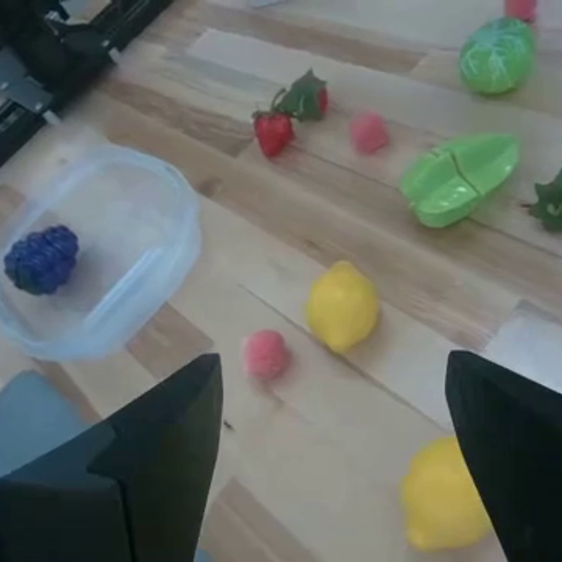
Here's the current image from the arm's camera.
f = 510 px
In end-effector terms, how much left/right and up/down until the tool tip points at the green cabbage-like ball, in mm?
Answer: right: 131 millimeters, then up: 84 millimeters
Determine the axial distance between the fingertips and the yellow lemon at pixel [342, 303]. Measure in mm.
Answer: 171 millimeters
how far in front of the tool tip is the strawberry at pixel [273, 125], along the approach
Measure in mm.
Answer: 330 millimeters
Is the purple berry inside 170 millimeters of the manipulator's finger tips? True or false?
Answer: false
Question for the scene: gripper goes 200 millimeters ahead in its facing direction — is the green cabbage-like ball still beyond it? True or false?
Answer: true
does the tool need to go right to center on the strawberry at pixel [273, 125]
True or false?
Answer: false
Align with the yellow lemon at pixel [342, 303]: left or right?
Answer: right
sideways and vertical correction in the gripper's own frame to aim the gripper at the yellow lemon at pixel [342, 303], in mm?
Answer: right: 20 millimeters, then down: 56 millimeters
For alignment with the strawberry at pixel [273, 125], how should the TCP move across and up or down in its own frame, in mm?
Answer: left: 23 millimeters, then up: 31 millimeters
